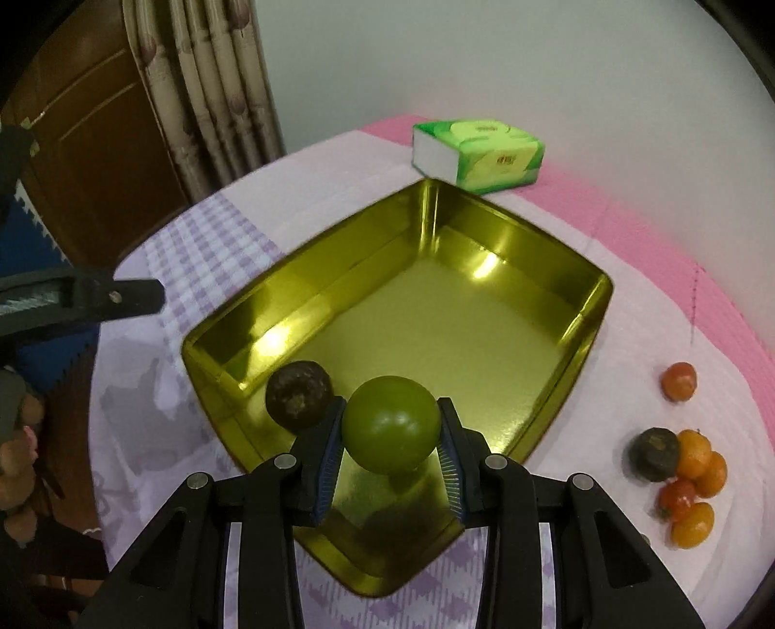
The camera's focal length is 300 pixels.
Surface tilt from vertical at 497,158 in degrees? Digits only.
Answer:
3
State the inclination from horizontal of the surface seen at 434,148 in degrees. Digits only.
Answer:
87
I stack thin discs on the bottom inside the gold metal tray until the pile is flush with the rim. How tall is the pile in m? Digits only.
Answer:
0.043
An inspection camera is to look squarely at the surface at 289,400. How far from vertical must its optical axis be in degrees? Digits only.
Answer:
25
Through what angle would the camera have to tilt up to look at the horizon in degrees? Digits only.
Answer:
54
